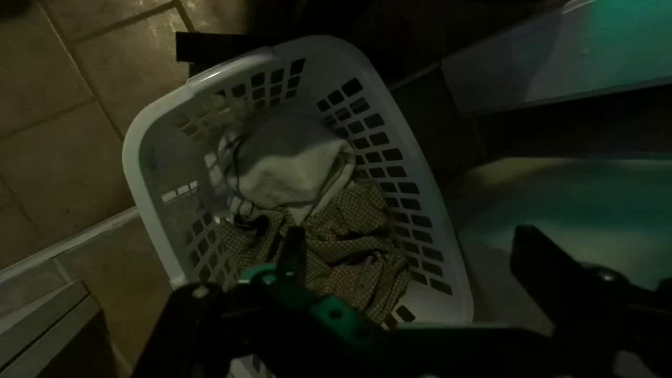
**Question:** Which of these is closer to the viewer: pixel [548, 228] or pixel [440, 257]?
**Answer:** pixel [548, 228]

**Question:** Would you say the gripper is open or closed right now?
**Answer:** Open

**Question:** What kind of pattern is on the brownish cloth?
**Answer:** a small checked pattern

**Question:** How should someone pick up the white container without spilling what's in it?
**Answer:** Keep it level, holding the rim

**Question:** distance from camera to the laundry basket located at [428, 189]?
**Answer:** 645 millimetres

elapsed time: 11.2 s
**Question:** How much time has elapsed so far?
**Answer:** 11.2 s

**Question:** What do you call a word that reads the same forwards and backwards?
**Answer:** a palindrome

